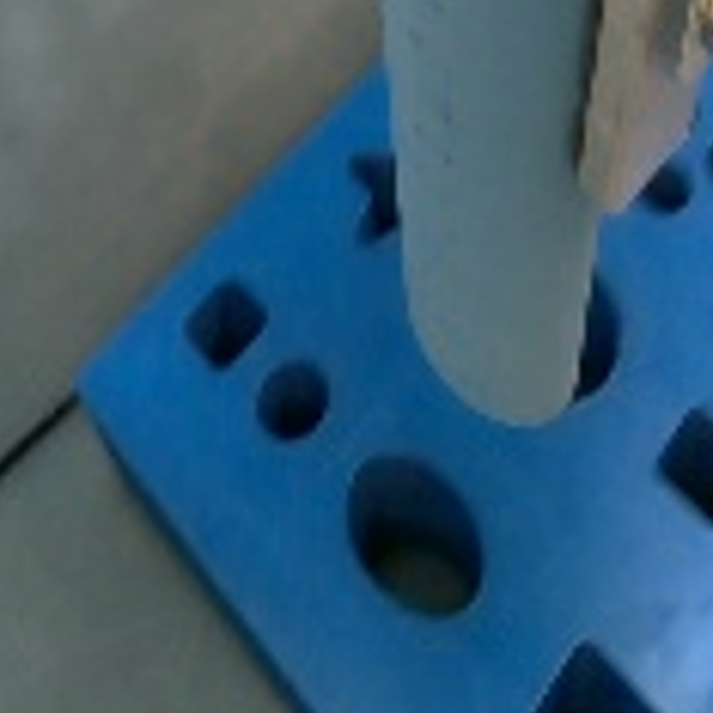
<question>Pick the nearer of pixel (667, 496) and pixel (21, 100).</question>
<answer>pixel (667, 496)</answer>
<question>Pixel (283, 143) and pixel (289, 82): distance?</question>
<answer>about 1.9 cm</answer>
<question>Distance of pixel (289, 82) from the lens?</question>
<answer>about 38.8 cm</answer>
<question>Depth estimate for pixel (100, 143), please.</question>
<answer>about 36.2 cm</answer>
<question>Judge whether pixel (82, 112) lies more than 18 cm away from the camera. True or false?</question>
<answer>true</answer>
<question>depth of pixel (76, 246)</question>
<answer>about 36.2 cm</answer>
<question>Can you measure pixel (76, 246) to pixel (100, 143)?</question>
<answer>about 3.0 cm</answer>
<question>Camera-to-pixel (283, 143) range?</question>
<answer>about 39.0 cm</answer>
